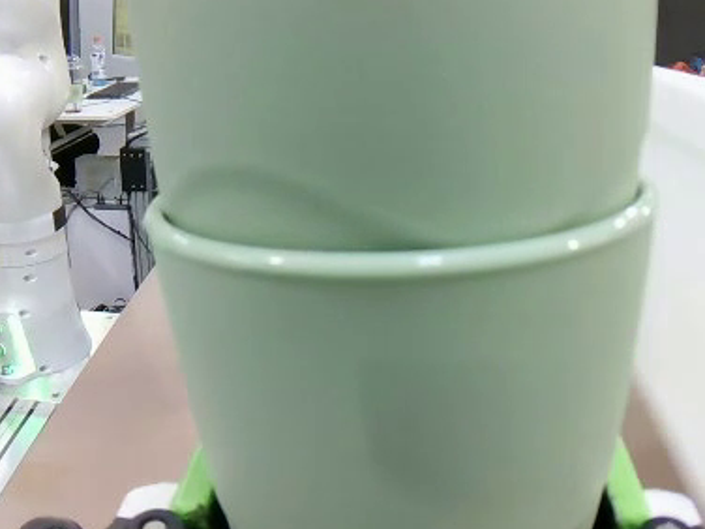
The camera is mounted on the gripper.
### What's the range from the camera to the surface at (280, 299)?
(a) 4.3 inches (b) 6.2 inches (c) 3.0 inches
c

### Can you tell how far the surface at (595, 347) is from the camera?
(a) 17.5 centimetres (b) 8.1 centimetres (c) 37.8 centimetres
b

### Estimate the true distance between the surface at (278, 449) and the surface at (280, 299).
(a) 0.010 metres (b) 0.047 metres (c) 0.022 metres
c

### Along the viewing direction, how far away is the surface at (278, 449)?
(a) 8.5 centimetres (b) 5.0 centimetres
a

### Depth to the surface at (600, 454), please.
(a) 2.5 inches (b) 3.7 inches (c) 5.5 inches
b

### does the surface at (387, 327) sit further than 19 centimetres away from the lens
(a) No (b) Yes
a

